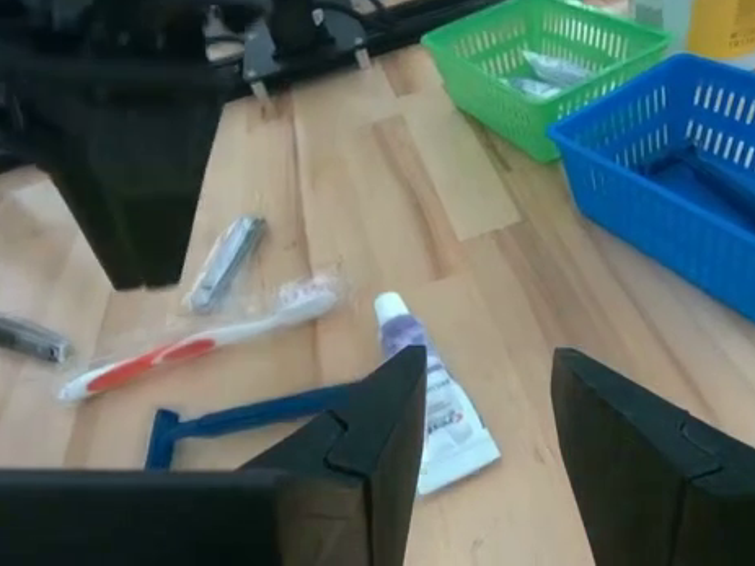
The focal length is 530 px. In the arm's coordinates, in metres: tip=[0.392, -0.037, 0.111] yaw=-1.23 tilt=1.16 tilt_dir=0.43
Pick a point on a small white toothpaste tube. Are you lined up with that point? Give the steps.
Small white toothpaste tube: at (462, 451)
Going straight down, the gripper lands at: (543, 559)
Gap right in the image ≈ -0.027 m
Gap up in the image ≈ 0.040 m
Image right, in the arm's axes = (cos(yaw), sin(yaw)) = (cos(-1.23), sin(-1.23)) = (0.334, -0.942)
Image up, in the arm's axes = (-sin(yaw), cos(yaw)) = (0.942, 0.334)
Move = gap right × image right + gap up × image up = -0.027 × (0.334, -0.942) + 0.040 × (0.942, 0.334) = (0.029, 0.039) m
Goal = tip + move = (0.392, -0.037) + (0.029, 0.039) = (0.421, 0.002) m
Distance to move = √(0.029² + 0.039²) = 0.049 m
Lined up (within 0.02 m)? 0.049 ≥ 0.02, so no
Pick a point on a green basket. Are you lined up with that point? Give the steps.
Green basket: at (542, 22)
Going straight down, the gripper lands at: (543, 559)
Gap right in the image ≈ 0.051 m
Gap up in the image ≈ 0.385 m
Image right, in the arm's axes = (cos(yaw), sin(yaw)) = (cos(-1.23), sin(-1.23)) = (0.334, -0.942)
Image up, in the arm's axes = (-sin(yaw), cos(yaw)) = (0.942, 0.334)
Move = gap right × image right + gap up × image up = 0.051 × (0.334, -0.942) + 0.385 × (0.942, 0.334) = (0.380, 0.081) m
Goal = tip + move = (0.392, -0.037) + (0.380, 0.081) = (0.772, 0.044) m
Distance to move = √(0.380² + 0.081²) = 0.389 m
Lined up (within 0.02 m)? 0.389 ≥ 0.02, so no
